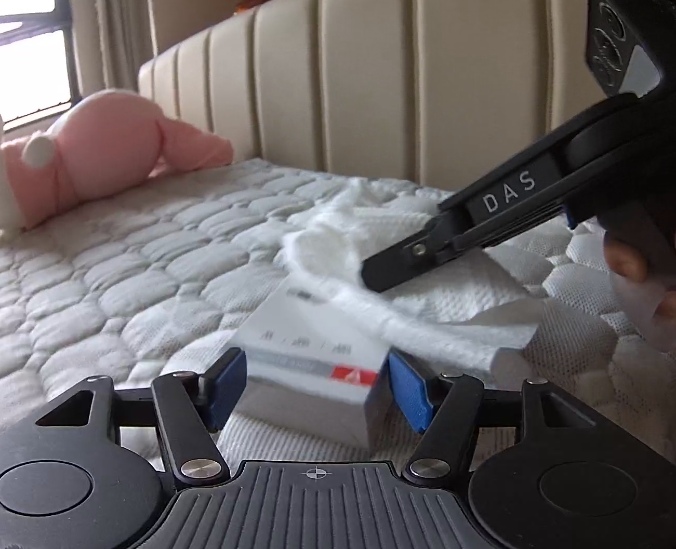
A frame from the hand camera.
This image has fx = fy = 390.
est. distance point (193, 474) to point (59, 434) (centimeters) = 3
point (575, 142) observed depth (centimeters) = 10
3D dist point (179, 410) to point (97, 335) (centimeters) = 22
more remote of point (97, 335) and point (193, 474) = point (97, 335)
